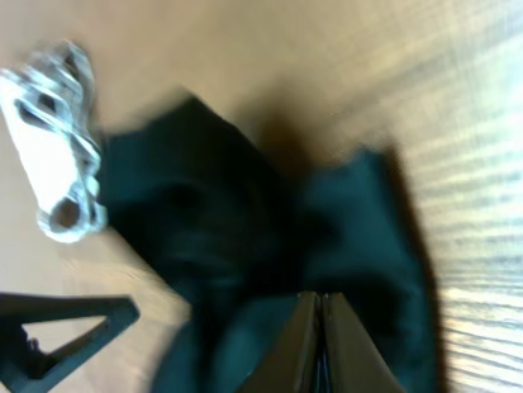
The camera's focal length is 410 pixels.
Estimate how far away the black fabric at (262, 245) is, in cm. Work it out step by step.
Real size ~ 16.5 cm
Edges: (131, 246), (411, 244)
Apparent size = sqrt((411 - 131)**2 + (246 - 244)**2) = 280 px
Distance from the camera = focal length * real size / apparent size = 410 * 16.5 / 280 = 24.2 cm
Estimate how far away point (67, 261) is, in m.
0.827
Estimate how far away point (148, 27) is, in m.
0.418
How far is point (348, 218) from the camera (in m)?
0.244
